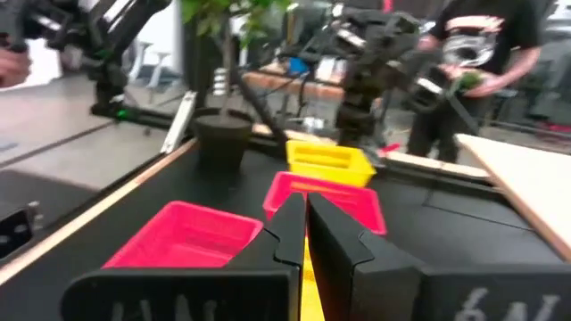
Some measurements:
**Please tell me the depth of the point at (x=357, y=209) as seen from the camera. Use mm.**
~453 mm

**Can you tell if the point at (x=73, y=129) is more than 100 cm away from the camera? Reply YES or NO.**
YES

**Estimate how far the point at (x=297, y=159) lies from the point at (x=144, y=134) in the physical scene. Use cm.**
~259.9 cm

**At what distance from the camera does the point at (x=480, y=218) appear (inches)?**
~21.4 in

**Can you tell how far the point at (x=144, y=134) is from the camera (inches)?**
~110.7 in

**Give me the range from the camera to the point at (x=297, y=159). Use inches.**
~24.3 in

